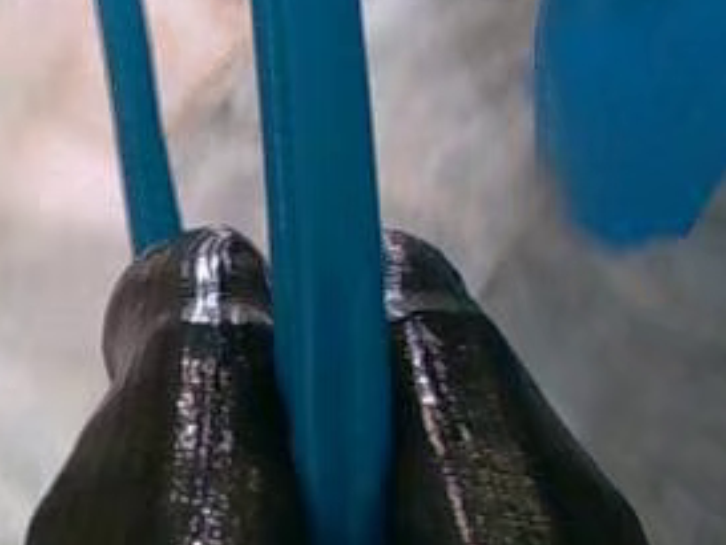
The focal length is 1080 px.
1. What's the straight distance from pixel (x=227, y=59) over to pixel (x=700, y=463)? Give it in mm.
495mm
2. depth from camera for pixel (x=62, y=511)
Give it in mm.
62mm
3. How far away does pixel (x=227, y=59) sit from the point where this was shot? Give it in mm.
929mm
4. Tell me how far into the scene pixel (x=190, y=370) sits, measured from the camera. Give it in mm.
70mm
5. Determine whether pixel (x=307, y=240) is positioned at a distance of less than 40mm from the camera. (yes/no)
no
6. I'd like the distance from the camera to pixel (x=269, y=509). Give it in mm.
63mm
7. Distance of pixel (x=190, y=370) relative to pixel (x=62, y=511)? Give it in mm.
13mm
